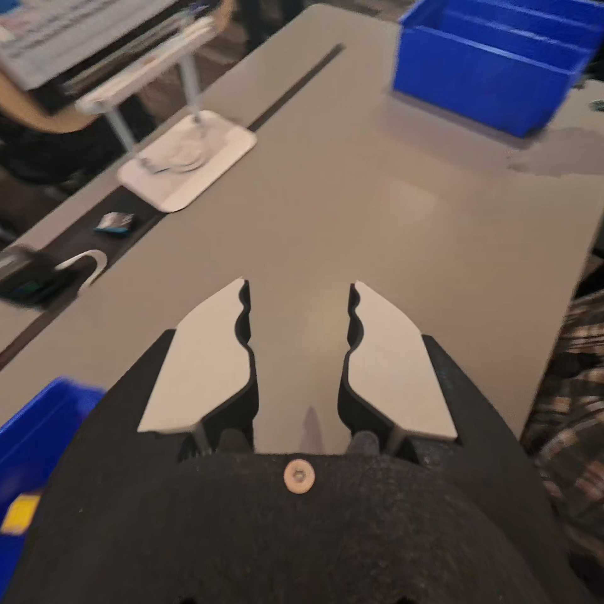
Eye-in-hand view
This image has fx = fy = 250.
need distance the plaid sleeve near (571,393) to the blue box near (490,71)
48.9 cm
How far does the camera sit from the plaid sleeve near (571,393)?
30.2 cm
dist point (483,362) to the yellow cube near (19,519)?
53.7 cm
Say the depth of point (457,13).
51.6 cm
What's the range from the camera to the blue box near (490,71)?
40.5 cm
